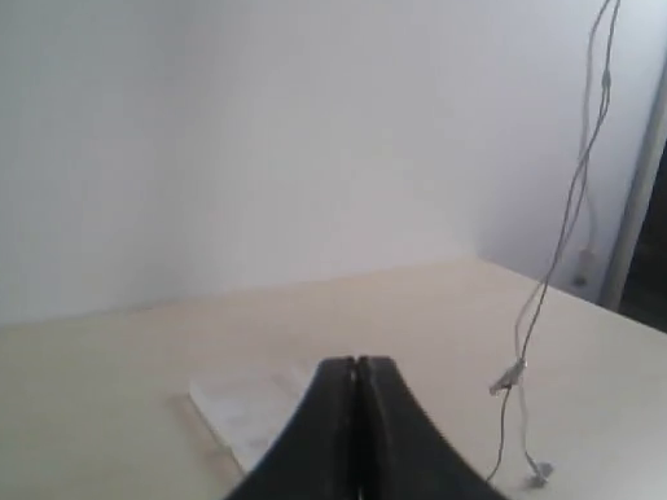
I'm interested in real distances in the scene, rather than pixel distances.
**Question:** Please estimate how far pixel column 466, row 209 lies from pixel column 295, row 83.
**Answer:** 43.4 cm

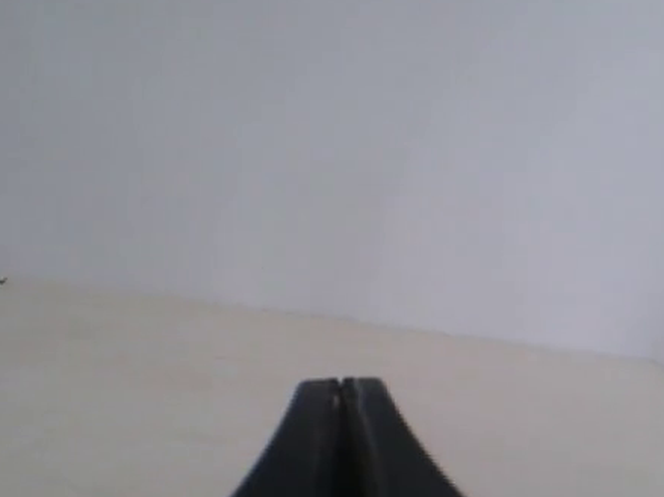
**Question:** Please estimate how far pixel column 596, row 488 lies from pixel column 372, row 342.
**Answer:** 23.3 cm

